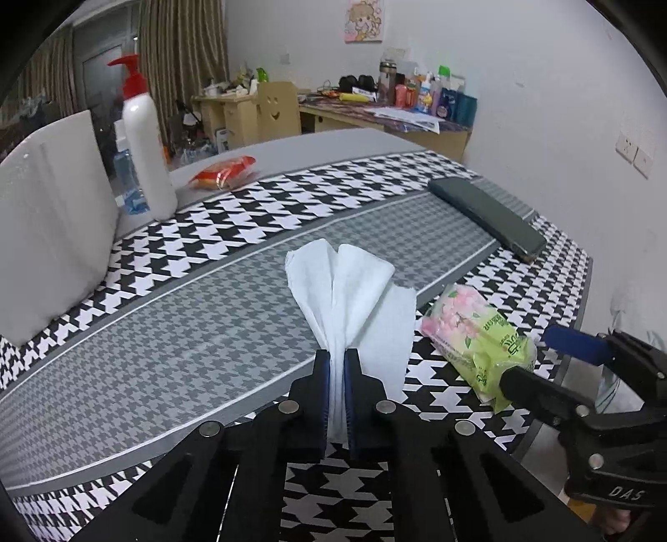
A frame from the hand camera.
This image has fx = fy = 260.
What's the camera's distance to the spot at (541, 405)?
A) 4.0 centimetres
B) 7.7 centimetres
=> B
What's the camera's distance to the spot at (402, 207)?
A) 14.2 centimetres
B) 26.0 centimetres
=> B
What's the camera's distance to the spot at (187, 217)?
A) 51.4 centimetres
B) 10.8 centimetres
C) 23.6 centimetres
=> C
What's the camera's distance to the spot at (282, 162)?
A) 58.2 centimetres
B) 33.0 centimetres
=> B
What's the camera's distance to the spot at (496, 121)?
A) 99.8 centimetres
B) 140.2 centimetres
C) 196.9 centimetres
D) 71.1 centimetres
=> D
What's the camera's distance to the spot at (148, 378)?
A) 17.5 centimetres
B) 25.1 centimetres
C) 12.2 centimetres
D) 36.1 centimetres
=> C
